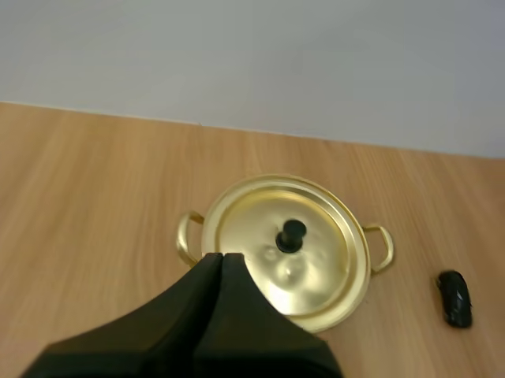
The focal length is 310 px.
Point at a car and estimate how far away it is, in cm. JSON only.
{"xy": [455, 298], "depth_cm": 36.1}
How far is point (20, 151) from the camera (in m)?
0.396
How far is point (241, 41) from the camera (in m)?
0.377
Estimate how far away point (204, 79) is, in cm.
42.0
